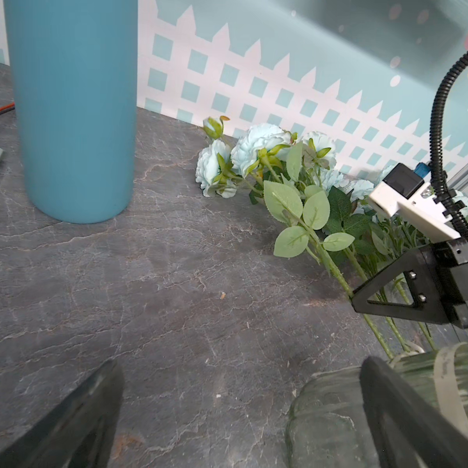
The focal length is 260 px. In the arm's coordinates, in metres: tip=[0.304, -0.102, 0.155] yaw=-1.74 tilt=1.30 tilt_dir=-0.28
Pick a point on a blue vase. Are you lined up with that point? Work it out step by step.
Blue vase: pixel (71, 41)
Spot straight below the gripper: (165, 447)
Error right in the image ≈ -0.124 m
Error up in the image ≈ 0.160 m
Image right, in the arm's axes = (cos(yaw), sin(yaw)) = (cos(-1.74), sin(-1.74)) = (-0.168, -0.986)
Image up, in the arm's axes = (-sin(yaw), cos(yaw)) = (0.986, -0.168)
Move = error right * image right + error up * image up = -0.124 * (-0.168, -0.986) + 0.160 * (0.986, -0.168) = (0.179, 0.095) m
New position = tip + move = (0.304, -0.102) + (0.179, 0.095) = (0.483, -0.007) m
Length of the move = sqrt(0.179^2 + 0.095^2) = 0.203 m
Lined up (within 0.02 m)? 0.203 >= 0.02, so no
